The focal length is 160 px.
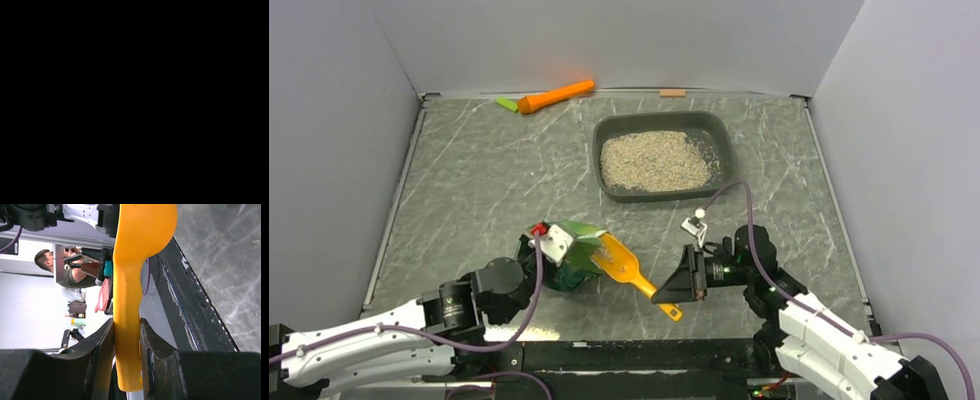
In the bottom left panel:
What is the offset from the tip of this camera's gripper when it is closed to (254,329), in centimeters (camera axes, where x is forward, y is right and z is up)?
(3.0, 14.1, -1.4)

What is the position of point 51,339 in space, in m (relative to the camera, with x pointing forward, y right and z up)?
(2.366, -1.217, -0.560)

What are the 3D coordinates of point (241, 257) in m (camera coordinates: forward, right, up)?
(0.197, 0.134, 0.054)

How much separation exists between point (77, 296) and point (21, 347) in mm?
1167

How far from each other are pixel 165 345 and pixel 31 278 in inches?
131.91

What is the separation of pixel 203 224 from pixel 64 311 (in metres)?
2.74

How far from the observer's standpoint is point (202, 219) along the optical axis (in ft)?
0.87

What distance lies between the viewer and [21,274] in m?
2.81

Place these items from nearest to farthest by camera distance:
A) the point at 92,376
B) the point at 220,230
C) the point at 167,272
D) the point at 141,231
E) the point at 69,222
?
the point at 92,376 < the point at 141,231 < the point at 220,230 < the point at 167,272 < the point at 69,222

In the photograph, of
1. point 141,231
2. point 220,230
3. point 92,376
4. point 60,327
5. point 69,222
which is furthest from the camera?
point 60,327

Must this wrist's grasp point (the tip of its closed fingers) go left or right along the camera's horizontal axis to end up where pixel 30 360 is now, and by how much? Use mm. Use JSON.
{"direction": "left", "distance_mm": 16}

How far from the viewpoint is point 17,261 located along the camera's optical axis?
279.5 cm

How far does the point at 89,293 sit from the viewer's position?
2.76 m

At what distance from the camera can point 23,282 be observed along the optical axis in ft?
8.99

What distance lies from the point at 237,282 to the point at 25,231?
29.99 inches

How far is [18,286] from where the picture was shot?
2.67m

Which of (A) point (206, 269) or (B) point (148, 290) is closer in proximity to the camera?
(A) point (206, 269)

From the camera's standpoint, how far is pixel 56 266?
897 mm

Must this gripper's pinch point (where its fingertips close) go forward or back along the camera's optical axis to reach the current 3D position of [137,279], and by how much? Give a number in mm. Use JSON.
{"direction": "back", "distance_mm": 19}

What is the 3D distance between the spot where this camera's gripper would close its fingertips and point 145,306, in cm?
33.6

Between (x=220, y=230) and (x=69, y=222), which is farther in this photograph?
(x=69, y=222)

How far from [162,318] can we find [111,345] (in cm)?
27.7

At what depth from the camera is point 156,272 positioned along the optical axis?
0.42 meters

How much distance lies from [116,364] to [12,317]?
9.484 ft

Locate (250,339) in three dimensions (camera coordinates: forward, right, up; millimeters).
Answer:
(182, 134, -43)

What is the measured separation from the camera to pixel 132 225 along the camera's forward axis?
0.12 m

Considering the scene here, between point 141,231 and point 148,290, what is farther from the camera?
point 148,290
